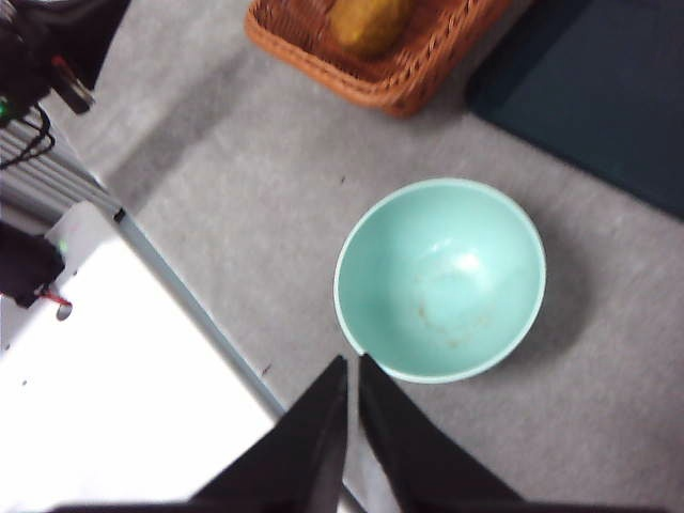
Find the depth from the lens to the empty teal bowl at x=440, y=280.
Around 0.327 metres

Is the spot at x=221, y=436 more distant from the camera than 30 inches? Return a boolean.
False

